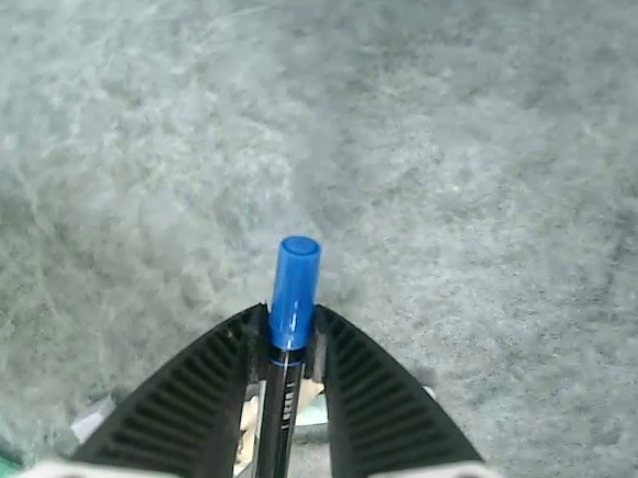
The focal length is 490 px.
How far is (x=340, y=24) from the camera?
176 millimetres

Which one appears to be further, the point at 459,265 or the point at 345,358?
the point at 459,265

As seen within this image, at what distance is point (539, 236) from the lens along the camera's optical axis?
191 millimetres

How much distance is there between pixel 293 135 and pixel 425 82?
52 millimetres

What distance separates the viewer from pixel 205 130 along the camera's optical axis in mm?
192

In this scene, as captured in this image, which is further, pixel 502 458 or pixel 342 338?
pixel 502 458

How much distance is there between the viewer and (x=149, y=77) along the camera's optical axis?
0.188 m

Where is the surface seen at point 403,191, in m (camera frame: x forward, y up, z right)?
(0.191, 0.018, 0.032)

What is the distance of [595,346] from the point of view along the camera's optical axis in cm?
20.1

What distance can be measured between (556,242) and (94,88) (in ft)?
0.613

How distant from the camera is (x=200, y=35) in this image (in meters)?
0.182

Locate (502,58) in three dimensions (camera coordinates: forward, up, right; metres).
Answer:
(0.174, 0.063, 0.064)

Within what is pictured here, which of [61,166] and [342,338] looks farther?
[61,166]

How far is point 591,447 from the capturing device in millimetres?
215

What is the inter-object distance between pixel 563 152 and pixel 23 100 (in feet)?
0.677

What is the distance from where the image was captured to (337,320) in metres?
0.124

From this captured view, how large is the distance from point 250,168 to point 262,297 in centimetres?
5.5
